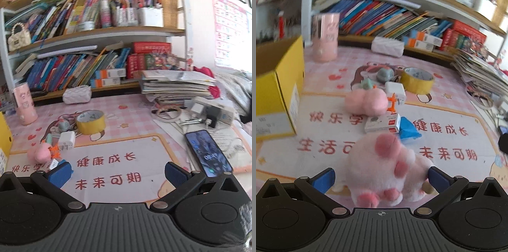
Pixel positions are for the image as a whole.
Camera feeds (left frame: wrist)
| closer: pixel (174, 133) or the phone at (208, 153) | phone at (208, 153) |
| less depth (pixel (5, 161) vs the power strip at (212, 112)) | pixel (5, 161) |
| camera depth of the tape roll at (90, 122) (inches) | 15.8 |
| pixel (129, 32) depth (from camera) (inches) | 24.9 |
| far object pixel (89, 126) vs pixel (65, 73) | pixel (65, 73) |
